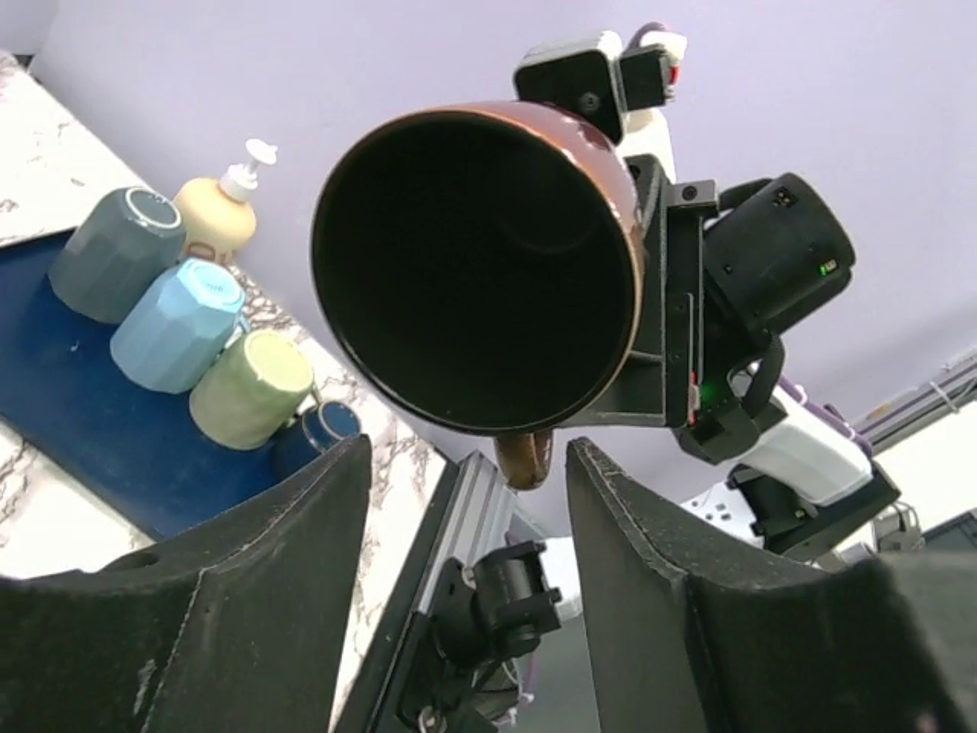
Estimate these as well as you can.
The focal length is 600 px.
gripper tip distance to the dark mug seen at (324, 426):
44.1 cm.
